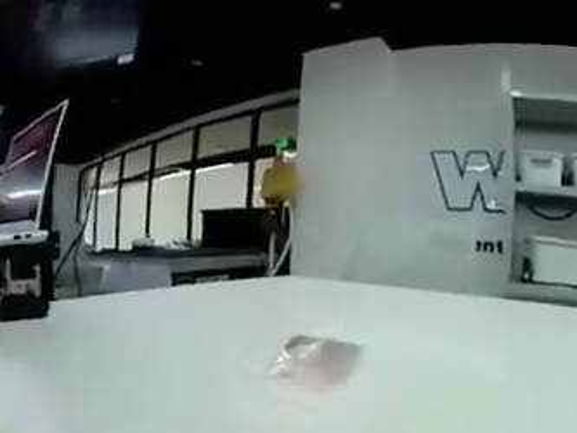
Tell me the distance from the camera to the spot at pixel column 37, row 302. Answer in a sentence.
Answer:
From the lens, the spot at pixel column 37, row 302 is about 19.1 inches away.
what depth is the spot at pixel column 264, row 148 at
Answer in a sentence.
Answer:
The depth of the spot at pixel column 264, row 148 is 162.0 inches.
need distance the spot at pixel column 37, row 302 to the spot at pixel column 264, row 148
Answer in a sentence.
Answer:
Between the spot at pixel column 37, row 302 and the spot at pixel column 264, row 148, the distance is 147.2 inches.
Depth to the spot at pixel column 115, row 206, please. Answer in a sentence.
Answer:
The range from the camera to the spot at pixel column 115, row 206 is 215.4 inches.
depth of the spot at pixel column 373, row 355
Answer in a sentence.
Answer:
In camera coordinates, the spot at pixel column 373, row 355 has a depth of 14.6 inches.
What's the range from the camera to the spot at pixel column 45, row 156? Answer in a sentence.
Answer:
The spot at pixel column 45, row 156 sits 22.0 inches from the camera.
